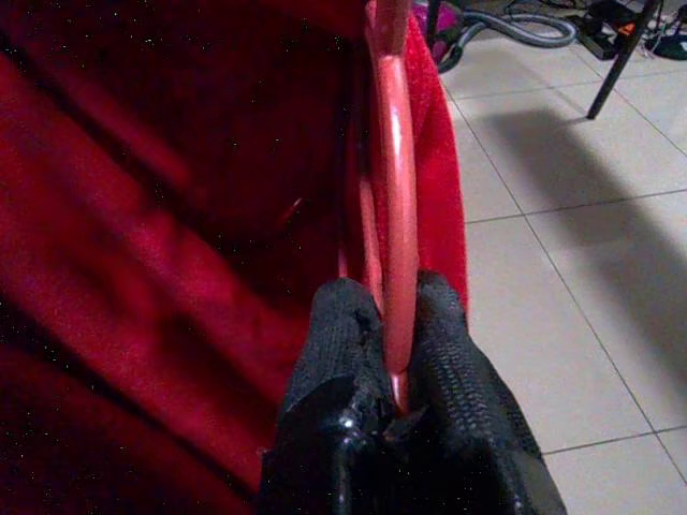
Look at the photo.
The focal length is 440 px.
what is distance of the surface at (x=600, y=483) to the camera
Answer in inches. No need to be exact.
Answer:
28 inches
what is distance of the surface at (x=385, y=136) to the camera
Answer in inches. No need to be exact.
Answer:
3 inches
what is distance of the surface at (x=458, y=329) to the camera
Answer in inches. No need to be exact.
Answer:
3 inches
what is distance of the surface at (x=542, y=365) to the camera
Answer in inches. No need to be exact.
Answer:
33 inches
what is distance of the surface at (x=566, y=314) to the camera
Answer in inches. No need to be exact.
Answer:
35 inches
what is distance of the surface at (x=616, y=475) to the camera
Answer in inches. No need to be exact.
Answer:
28 inches
